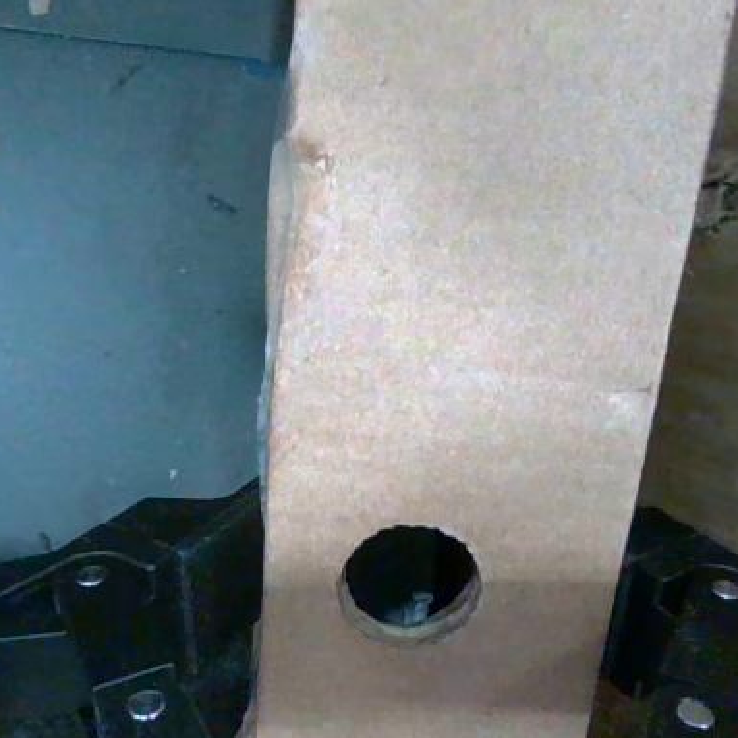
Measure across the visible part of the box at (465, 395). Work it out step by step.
Real size: about 5.1 cm
Endpoints: (272, 372), (651, 418)
Apparent size = sqrt((651 - 272)^2 + (418 - 372)^2) = 382 px
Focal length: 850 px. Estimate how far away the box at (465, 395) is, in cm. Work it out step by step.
Depth = focal length * real size / apparent size = 850 * 5.1 / 382 = 11.3 cm
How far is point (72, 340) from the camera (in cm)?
26.1
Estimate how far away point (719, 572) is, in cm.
11.5
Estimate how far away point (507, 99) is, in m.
0.104
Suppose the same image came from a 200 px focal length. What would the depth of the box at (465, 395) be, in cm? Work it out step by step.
Depth = focal length * real size / apparent size = 200 * 5.1 / 382 = 2.7 cm
